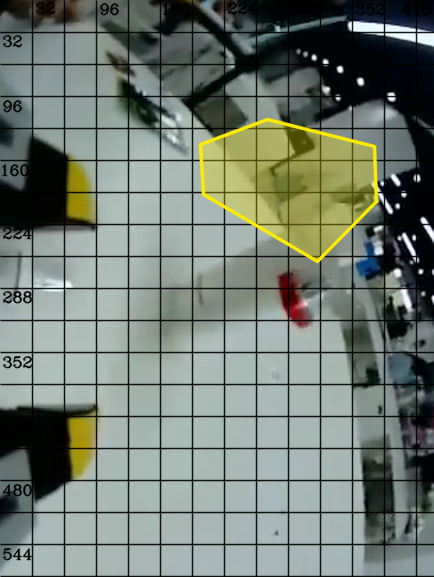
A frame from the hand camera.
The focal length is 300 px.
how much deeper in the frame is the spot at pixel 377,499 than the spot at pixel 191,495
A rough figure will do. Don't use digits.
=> one thousand eight hundred thirty-five millimetres
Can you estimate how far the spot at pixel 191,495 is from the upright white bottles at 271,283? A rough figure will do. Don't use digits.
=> one hundred ninety-three millimetres
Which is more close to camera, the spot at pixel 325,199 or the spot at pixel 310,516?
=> the spot at pixel 310,516
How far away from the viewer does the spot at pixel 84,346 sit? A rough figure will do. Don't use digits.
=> one hundred ninety-seven millimetres
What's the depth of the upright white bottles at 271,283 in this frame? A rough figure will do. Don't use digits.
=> two hundred twenty-six millimetres
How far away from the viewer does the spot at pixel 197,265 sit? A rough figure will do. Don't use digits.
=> three hundred sixty-four millimetres
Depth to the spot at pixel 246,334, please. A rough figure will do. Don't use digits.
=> two hundred thirty-four millimetres
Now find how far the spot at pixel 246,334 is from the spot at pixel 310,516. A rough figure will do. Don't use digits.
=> three hundred seventy-one millimetres
